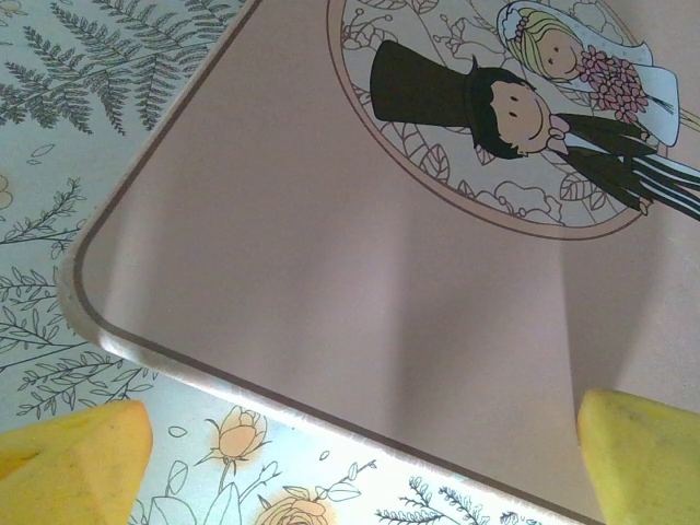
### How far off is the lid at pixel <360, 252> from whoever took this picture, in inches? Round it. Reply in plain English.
It's roughly 4 in from the lens.

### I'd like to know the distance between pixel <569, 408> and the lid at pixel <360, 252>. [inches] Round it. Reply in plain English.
That's roughly 2 in.

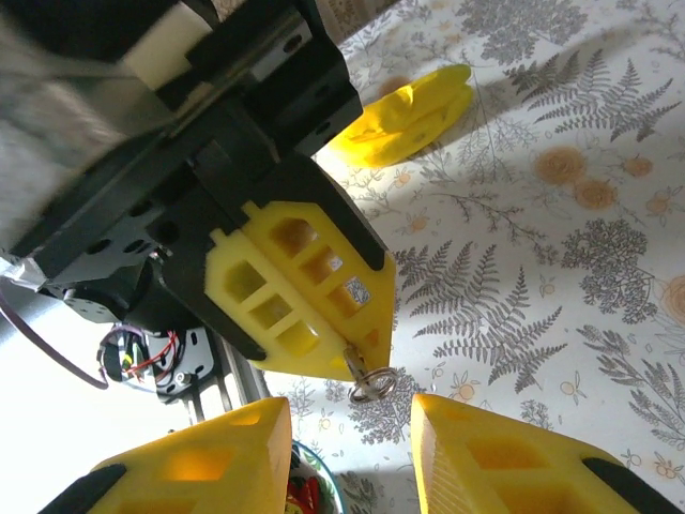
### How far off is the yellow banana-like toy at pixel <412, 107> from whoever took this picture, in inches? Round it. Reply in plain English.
It's roughly 15 in from the lens.

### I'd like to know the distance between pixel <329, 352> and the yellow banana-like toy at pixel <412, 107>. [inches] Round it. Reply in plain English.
That's roughly 13 in.

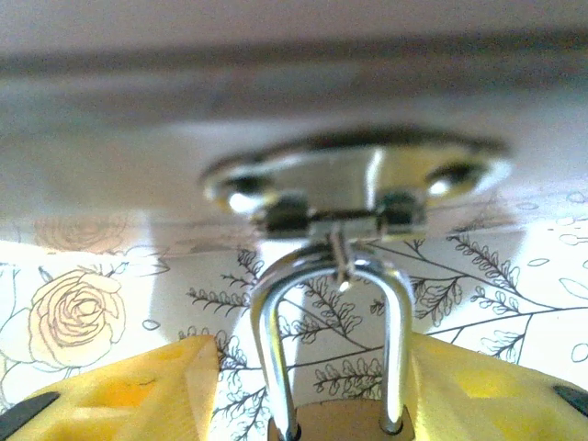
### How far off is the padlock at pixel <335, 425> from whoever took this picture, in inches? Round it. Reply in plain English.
It's roughly 3 in from the lens.

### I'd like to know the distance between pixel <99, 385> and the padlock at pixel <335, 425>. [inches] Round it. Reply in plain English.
That's roughly 2 in.

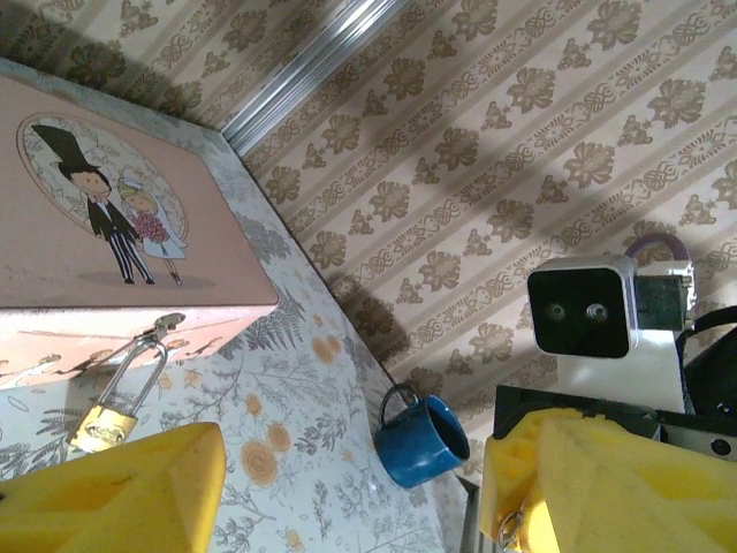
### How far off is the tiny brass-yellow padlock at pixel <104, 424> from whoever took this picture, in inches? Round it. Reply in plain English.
It's roughly 11 in from the lens.

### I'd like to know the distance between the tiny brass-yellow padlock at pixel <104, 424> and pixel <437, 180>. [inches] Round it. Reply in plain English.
That's roughly 23 in.

